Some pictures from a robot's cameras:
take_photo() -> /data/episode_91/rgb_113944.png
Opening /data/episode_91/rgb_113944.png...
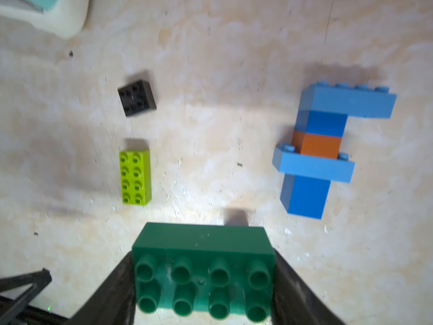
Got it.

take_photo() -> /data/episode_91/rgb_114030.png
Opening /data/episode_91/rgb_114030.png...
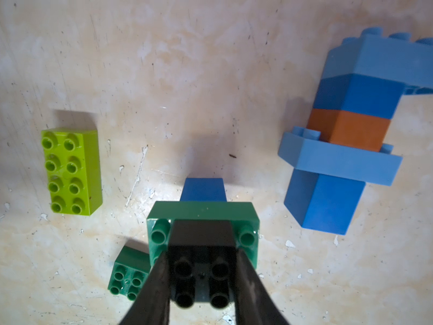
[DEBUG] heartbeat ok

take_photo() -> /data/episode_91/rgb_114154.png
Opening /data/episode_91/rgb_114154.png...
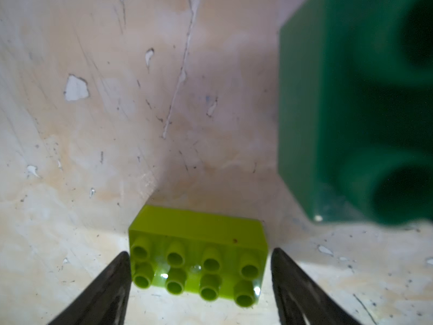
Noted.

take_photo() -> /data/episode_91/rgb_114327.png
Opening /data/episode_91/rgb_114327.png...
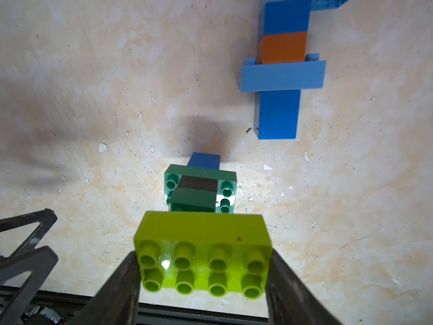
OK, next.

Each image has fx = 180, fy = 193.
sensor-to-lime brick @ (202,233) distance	8.7 cm
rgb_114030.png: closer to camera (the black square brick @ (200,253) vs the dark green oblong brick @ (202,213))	The black square brick
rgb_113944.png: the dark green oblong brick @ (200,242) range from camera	8.3 cm
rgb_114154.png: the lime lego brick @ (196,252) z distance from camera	8.3 cm
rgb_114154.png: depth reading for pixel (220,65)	7.6 cm
